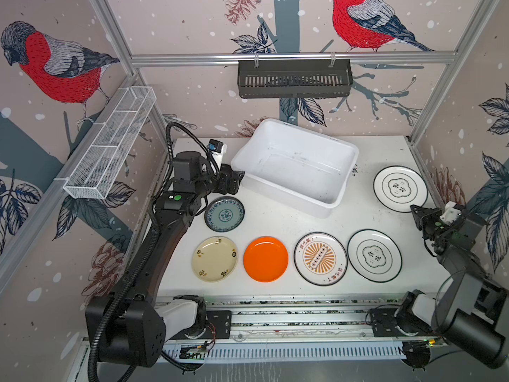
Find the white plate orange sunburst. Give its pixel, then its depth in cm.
(320, 258), 86.8 cm
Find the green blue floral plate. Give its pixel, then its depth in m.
(224, 214), 0.985 m
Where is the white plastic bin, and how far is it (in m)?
(305, 168), 1.128 m
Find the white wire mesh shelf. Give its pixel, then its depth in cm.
(118, 124), 85.4 cm
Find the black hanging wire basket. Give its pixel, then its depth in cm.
(283, 79), 107.1 cm
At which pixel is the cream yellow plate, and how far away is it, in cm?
(215, 256), 87.6 cm
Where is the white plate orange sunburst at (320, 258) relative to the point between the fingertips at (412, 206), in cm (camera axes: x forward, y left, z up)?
-0.8, 31.6, -17.4
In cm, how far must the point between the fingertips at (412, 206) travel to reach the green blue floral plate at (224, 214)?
67.5
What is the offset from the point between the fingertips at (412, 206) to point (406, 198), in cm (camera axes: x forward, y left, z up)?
1.8, 1.0, 2.4
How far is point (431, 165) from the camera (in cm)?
113.5
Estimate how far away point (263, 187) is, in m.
0.908
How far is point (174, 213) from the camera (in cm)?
53.2
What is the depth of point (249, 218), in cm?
97.2
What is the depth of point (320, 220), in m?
0.960
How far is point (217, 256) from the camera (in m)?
0.881
